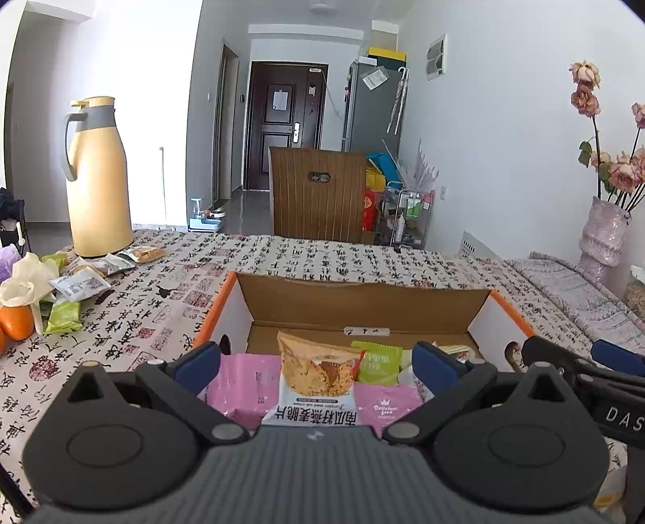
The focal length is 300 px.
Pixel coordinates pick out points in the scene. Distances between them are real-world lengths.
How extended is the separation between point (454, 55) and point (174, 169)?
7.959ft

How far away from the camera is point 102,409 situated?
0.055m

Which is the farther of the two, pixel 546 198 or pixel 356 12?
pixel 356 12

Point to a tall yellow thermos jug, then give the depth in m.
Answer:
(98, 177), 0.425 m

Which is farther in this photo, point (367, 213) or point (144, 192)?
point (144, 192)

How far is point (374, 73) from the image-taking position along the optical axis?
8.049ft

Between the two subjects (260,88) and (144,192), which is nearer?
(144,192)

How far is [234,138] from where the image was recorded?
3.687 meters

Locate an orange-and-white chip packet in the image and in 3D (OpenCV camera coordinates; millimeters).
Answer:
(316,376), at (-1, 70, 190)

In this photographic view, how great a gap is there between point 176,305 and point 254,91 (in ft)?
15.068

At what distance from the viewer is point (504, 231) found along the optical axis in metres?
1.136

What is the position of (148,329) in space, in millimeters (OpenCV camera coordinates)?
(-203, 72, 318)

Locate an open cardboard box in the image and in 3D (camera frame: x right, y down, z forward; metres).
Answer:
(363, 300), at (0.053, 0.036, 0.345)

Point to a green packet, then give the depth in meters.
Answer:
(379,364), 0.280 meters

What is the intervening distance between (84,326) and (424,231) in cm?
207.2

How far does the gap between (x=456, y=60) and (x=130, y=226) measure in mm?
2015

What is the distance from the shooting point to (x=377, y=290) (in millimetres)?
339

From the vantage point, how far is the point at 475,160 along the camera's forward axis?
1.371m

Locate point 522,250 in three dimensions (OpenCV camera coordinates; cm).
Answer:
(81.7, -7.6, 99.9)

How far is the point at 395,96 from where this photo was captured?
8.357 feet

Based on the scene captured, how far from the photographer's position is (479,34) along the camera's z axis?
3.623 feet
